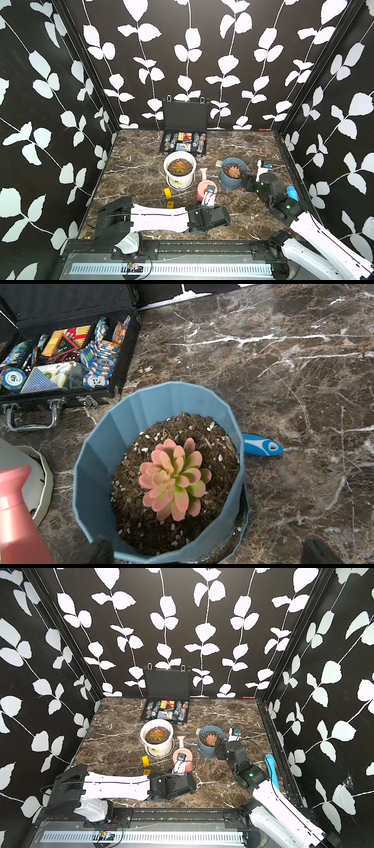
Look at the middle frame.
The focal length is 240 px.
**Would the pale pink rosette at 174,479 remain out ahead of the end effector after it moves 0.05 meters forward?**
Yep

**Need the left-right offset of the blue-grey pot at 102,450 wrt the fingertips. Reply in plain English.**
0.095 meters to the left to line up with the blue-grey pot at 102,450.

**I need to center on the pale pink rosette at 174,479. Shift left or right? Answer in a sentence.**
That's left.

**What advance is still needed to bring the fingertips level with the blue-grey pot at 102,450? Answer in a sentence.**
The blue-grey pot at 102,450 is 0.118 meters ahead.

